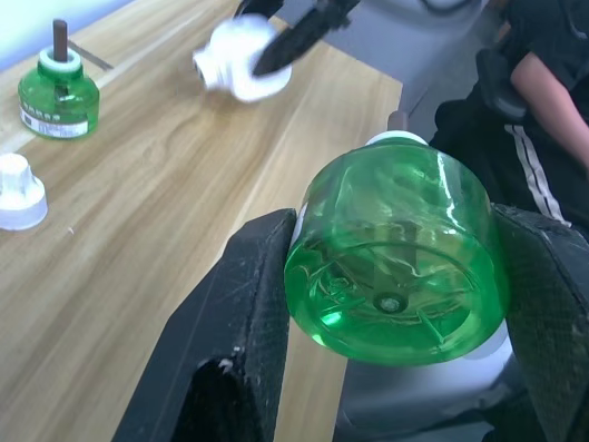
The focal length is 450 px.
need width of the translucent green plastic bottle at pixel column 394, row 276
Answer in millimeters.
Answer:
Around 41 mm.
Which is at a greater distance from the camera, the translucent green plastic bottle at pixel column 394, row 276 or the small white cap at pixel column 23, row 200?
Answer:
The small white cap.
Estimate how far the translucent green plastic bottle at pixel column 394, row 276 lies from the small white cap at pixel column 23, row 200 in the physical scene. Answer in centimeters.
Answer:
Around 25.6 cm.
